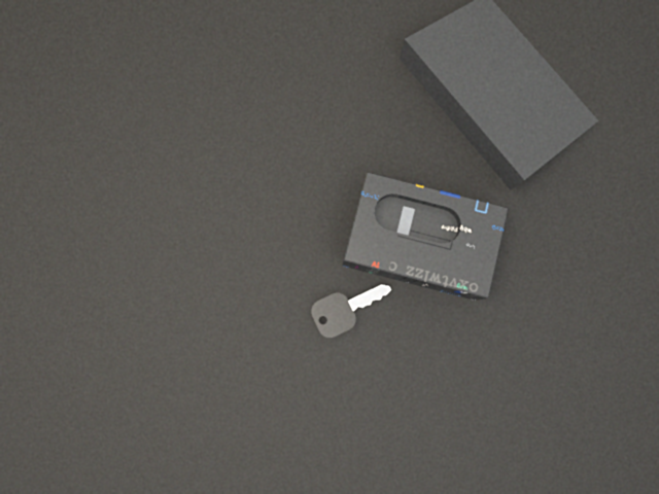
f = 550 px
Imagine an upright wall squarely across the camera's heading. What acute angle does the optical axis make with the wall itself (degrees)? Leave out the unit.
8
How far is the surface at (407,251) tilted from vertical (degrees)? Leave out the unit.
90
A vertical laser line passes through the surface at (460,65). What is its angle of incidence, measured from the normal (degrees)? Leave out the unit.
19
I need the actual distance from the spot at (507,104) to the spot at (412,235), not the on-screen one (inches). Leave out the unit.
3.1
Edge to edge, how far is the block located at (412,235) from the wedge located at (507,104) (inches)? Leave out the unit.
0.6
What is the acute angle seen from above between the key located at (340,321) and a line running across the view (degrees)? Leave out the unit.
25
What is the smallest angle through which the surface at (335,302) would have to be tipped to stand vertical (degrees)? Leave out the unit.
90
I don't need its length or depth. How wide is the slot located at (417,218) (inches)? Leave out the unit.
0.7
